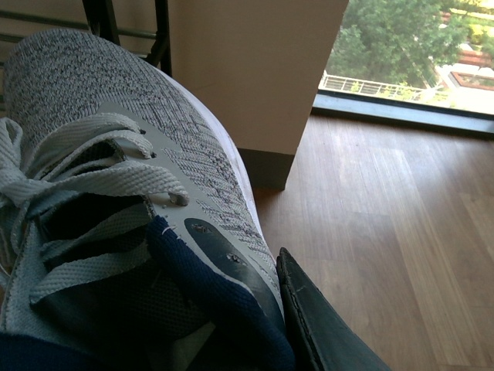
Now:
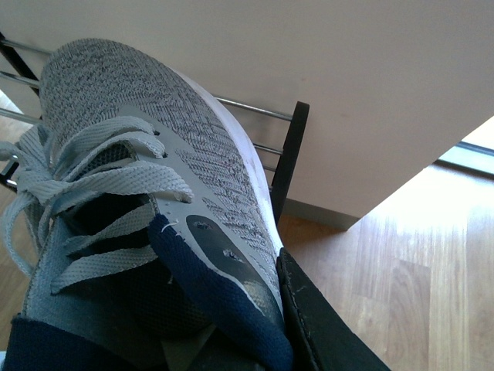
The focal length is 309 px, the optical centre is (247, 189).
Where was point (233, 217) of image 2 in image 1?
moved
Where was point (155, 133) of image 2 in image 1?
moved
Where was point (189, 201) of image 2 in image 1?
moved
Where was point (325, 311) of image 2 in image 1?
on the gripper
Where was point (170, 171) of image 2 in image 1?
moved
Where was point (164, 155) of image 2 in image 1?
moved
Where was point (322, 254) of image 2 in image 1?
hidden
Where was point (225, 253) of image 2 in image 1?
on the gripper
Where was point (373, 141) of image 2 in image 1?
hidden
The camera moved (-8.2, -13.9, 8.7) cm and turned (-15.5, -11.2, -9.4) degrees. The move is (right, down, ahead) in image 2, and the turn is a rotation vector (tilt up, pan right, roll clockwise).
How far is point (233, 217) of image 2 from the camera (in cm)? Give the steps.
In image 1: it moved, so can't triangulate
Estimated depth ≈ 9.1 cm
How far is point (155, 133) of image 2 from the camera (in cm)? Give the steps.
In image 1: it moved, so can't triangulate
Estimated depth ≈ 11.6 cm
